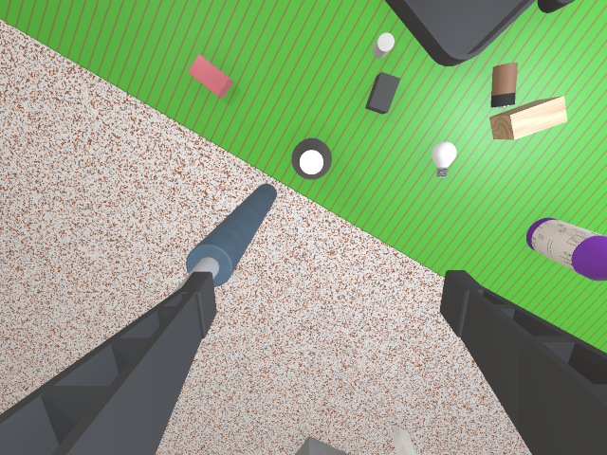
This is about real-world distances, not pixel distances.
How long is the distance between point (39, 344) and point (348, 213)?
186.3cm

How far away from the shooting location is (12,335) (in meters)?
1.579

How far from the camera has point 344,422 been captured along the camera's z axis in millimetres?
1679

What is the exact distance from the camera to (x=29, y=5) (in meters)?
0.496

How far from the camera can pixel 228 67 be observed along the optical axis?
1.686 ft

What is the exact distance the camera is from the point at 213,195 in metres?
1.346

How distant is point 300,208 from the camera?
1.350 meters

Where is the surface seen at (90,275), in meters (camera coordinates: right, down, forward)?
(-1.006, 0.226, 1.471)

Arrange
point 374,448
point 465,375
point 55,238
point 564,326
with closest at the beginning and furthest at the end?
point 564,326 → point 55,238 → point 465,375 → point 374,448

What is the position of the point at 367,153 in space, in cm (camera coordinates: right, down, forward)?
(11.2, -13.1, 54.6)

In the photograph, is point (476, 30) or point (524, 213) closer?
point (476, 30)

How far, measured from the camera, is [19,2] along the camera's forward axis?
0.495 meters

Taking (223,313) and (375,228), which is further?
(223,313)

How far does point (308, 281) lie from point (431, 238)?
916 millimetres

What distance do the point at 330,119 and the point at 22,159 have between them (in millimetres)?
1477

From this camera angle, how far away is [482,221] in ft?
1.887

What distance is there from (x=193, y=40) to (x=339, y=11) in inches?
9.29
